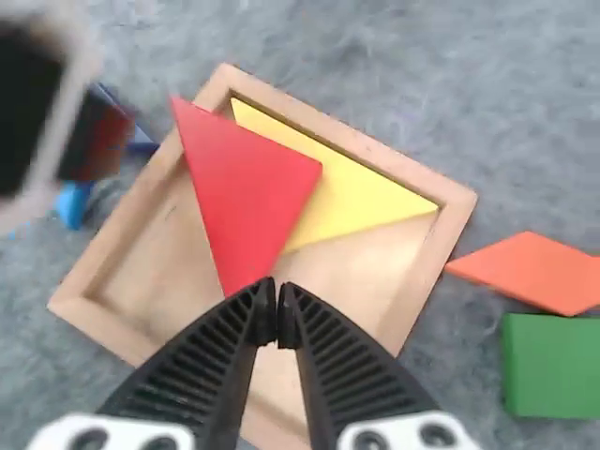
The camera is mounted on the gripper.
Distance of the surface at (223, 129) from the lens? 6.3 inches
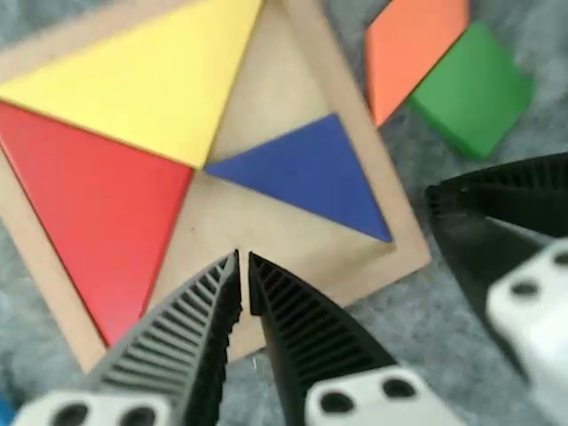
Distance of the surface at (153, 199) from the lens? 5.1 inches
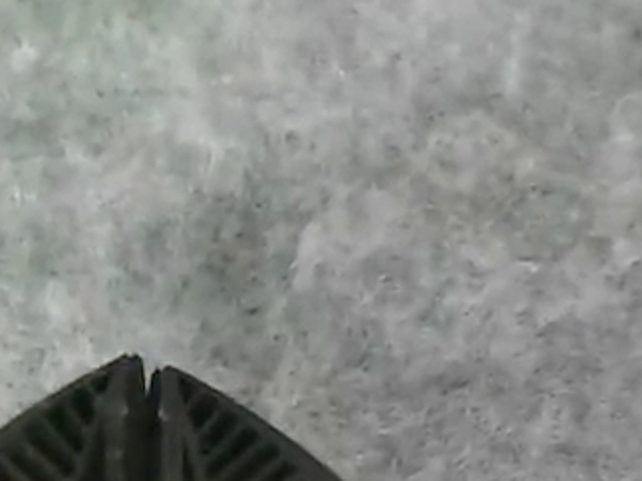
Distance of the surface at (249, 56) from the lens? 5.3 inches
